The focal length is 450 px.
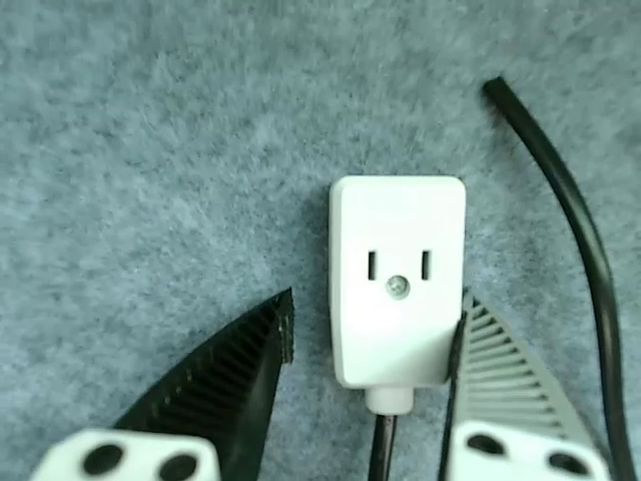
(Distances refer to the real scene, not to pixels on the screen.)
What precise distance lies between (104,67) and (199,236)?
0.05 meters

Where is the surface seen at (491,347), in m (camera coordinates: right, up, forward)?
(0.038, -0.024, 0.102)

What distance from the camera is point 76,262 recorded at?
12.4cm

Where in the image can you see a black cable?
(571, 200)

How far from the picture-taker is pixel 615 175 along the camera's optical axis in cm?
12.3

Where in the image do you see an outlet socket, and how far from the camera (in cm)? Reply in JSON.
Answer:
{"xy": [398, 281], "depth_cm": 11.3}

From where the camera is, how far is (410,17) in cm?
11.8

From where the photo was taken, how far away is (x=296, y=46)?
119 millimetres

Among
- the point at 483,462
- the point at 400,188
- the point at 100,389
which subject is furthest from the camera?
the point at 100,389

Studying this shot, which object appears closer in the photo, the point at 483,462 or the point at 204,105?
the point at 483,462

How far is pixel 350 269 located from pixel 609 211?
74mm

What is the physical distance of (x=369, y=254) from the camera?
11.5 cm

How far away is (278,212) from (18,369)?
0.09 m

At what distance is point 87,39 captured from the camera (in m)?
0.12

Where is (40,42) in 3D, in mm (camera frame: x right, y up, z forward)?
(-73, 51, 117)

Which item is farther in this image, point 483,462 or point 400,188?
point 400,188

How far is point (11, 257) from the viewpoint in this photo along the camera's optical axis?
12.3cm

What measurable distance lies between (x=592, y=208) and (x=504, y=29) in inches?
2.11

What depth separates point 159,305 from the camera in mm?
126
